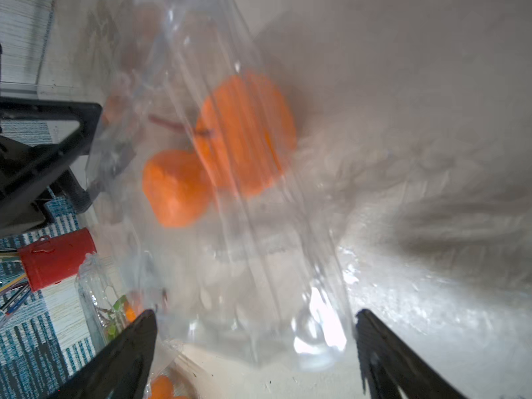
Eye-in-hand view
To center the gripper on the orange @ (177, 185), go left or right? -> Left.
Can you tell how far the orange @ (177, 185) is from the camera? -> 5.4 inches.
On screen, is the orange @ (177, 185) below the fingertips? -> No.
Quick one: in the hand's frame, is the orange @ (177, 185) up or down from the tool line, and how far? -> Up by 1.3 inches.
